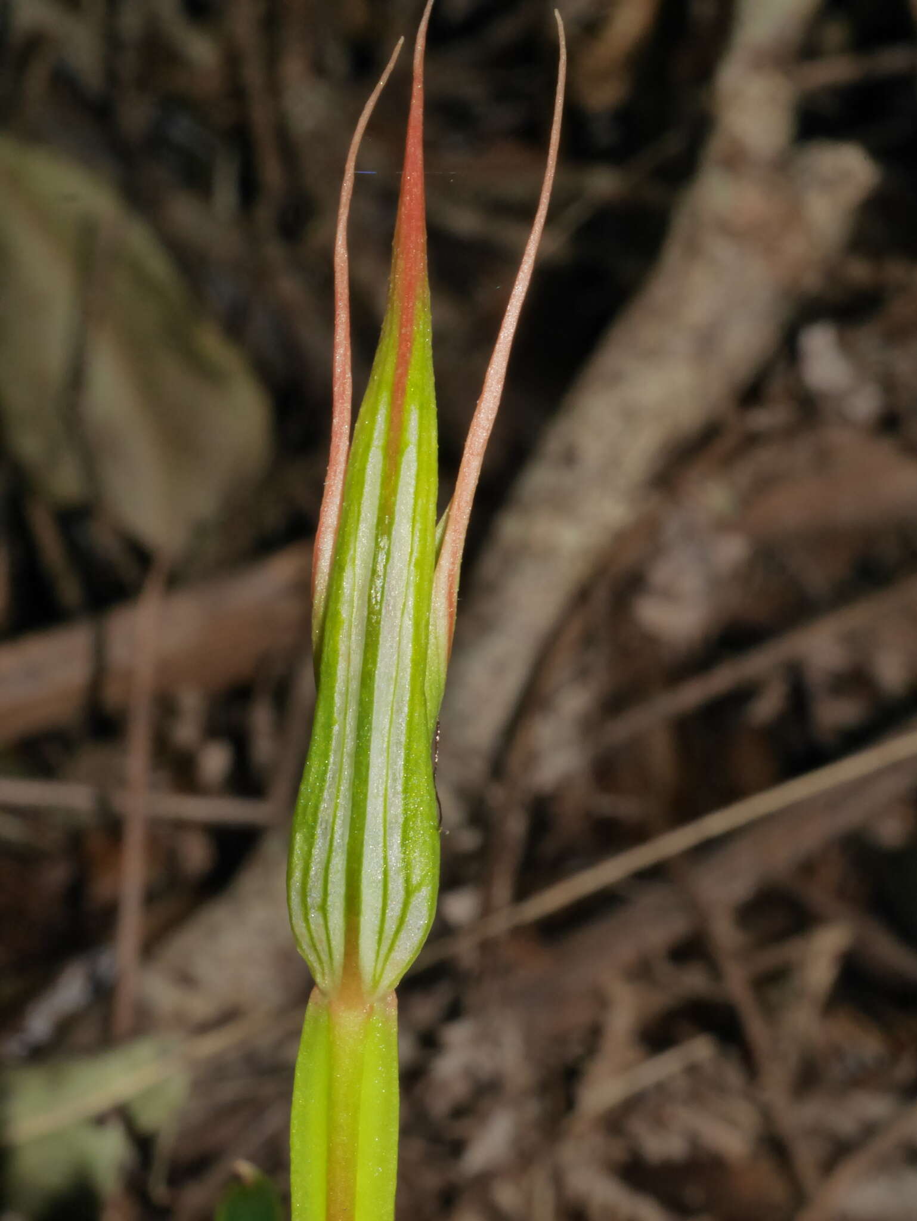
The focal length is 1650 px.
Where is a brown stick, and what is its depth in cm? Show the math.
Location: (137, 801)
Opposite edges: (122, 1035), (155, 560)
Size in pixels = sqrt((155 - 122)^2 + (1035 - 560)^2) = 476 px
Real size: about 4.5 cm
Distance from the camera = focal length * real size / size in pixels = 1650 * 4.5 / 476 = 15.6 cm
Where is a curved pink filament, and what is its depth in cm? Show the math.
Location: (492, 381)
Opposite edges: (448, 650), (555, 10)
Size in pixels = sqrt((555 - 448)^2 + (650 - 10)^2) = 649 px
Real size: about 3.4 cm
Distance from the camera = focal length * real size / size in pixels = 1650 * 3.4 / 649 = 8.6 cm
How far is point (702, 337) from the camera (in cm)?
17.8
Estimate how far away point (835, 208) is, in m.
0.17
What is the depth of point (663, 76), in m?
0.21
